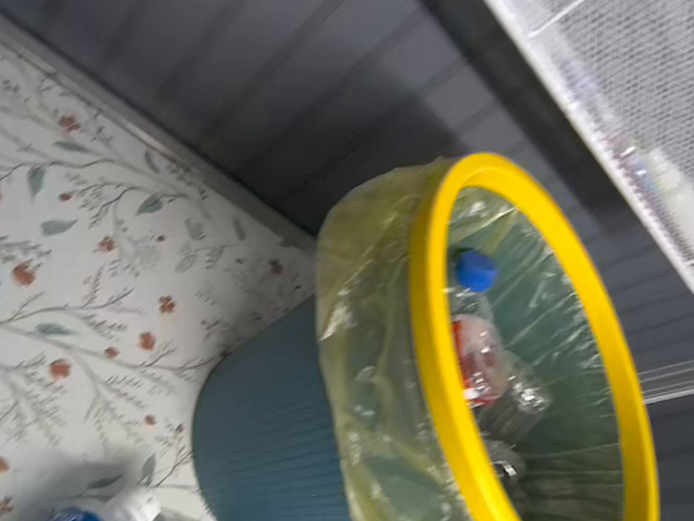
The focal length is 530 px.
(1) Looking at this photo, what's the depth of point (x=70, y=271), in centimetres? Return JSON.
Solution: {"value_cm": 44.1}
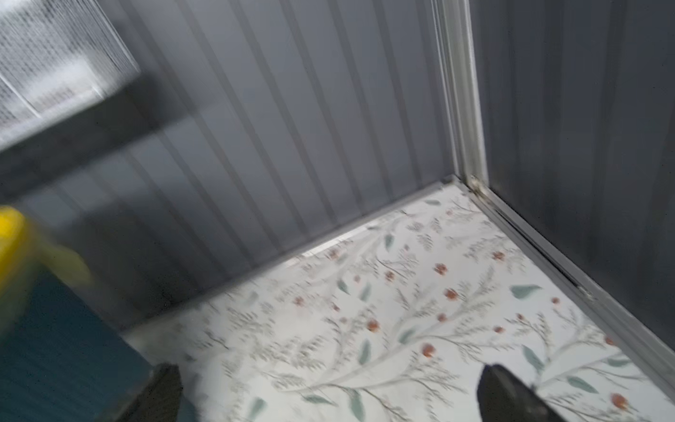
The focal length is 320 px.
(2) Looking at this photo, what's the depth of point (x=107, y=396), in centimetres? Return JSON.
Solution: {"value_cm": 28.8}
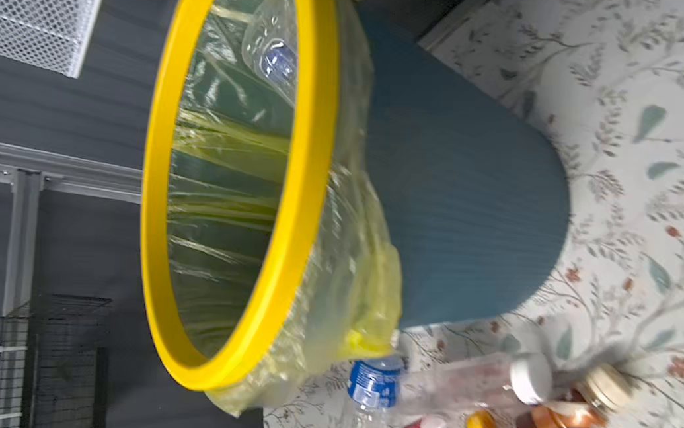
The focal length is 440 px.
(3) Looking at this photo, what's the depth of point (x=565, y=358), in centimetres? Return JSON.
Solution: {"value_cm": 37.1}
